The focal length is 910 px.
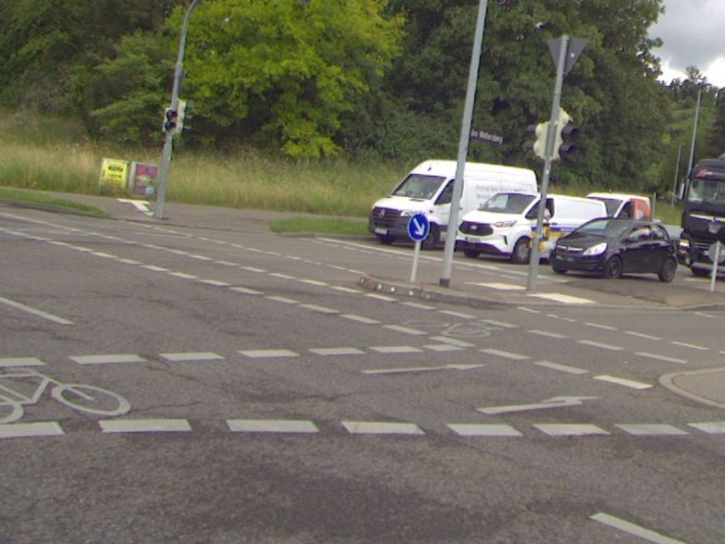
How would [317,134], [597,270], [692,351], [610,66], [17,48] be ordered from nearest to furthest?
[692,351] → [597,270] → [317,134] → [610,66] → [17,48]

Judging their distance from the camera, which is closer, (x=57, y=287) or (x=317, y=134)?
(x=57, y=287)

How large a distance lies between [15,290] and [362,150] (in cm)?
3569

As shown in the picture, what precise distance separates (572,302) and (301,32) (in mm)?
30053

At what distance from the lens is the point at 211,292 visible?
1173 centimetres

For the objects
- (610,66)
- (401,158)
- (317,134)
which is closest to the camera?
(317,134)

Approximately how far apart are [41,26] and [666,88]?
40940mm

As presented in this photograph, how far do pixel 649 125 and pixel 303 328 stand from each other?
194 ft

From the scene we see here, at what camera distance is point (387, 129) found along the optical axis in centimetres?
4686

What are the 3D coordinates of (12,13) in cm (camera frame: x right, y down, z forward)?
(-1884, -1363, 5193)

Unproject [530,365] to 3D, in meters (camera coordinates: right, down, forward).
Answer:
(1.60, 0.85, 8.61)

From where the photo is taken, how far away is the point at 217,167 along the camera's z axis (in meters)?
37.7

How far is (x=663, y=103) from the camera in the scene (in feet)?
202

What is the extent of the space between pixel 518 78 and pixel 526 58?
111 cm

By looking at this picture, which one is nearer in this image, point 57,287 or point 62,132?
point 57,287

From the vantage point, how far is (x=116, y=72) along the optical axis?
41578 millimetres

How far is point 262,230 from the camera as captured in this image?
25841 mm

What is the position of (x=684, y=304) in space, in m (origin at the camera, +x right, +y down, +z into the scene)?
(5.87, 0.59, 16.08)

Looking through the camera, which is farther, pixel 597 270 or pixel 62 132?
pixel 62 132

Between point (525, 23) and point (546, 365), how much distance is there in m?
42.3

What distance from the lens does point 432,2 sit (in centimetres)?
5044

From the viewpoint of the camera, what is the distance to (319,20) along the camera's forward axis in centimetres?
4246

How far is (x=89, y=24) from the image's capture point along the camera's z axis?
45913mm
